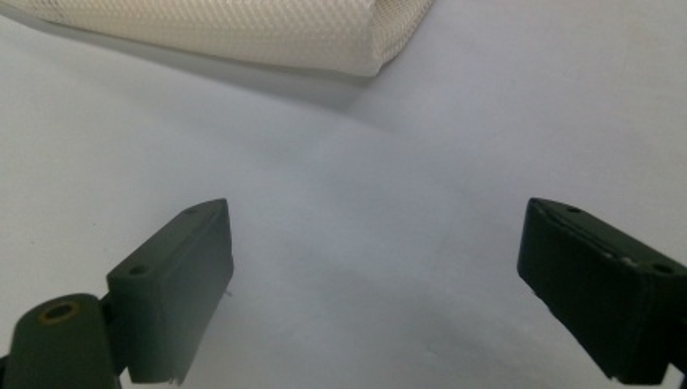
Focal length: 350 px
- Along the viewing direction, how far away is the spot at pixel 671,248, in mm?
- ~150 millimeters
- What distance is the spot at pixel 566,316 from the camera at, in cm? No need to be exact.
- ~8 centimeters
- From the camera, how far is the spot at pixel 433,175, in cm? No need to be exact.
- ~17 centimeters
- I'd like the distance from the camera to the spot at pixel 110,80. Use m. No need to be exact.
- ~0.19 meters
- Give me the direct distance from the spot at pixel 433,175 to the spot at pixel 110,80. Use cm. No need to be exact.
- ~18 centimeters
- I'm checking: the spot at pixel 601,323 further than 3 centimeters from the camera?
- Yes
